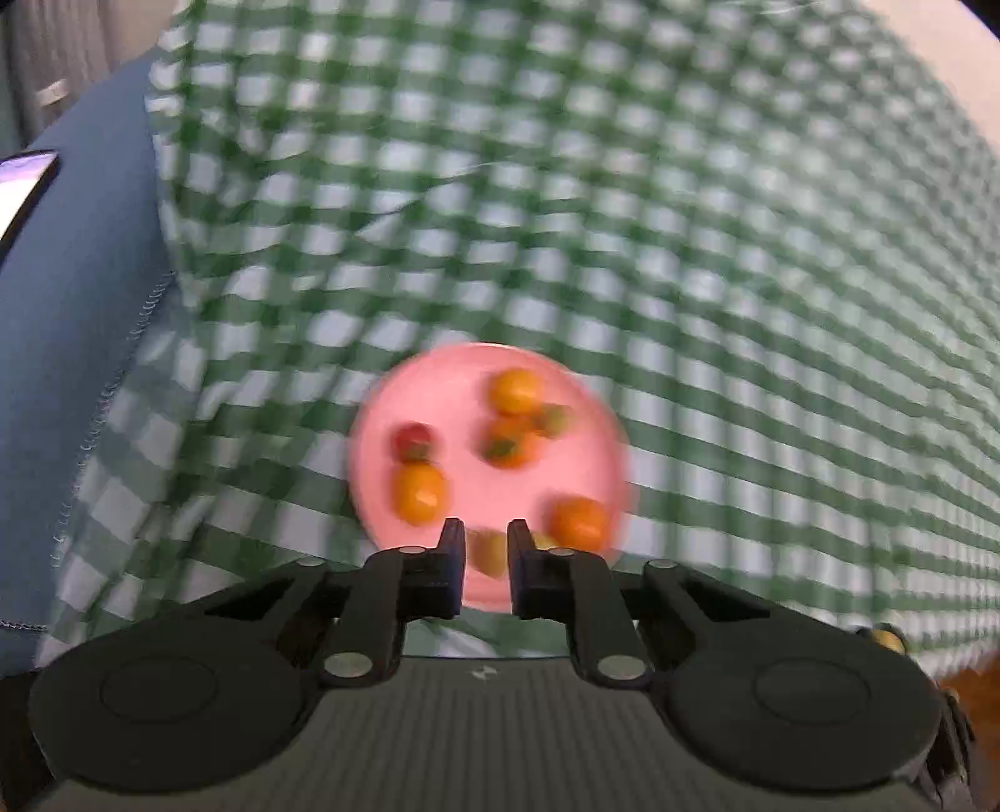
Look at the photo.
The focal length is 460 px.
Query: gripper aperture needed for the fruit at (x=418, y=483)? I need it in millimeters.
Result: around 37 mm
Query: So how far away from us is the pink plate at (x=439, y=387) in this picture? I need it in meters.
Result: around 0.347 m
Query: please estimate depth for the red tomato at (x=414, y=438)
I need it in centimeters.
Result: around 30.6 cm
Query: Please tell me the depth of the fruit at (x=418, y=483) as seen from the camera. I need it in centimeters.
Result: around 29.1 cm
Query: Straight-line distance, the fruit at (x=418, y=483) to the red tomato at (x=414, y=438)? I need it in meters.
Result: around 0.033 m
